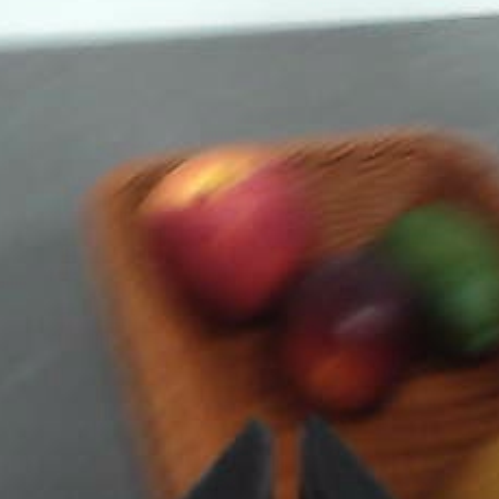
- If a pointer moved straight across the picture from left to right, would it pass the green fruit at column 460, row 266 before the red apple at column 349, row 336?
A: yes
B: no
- B
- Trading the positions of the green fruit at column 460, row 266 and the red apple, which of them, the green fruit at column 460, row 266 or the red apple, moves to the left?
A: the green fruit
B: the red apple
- A
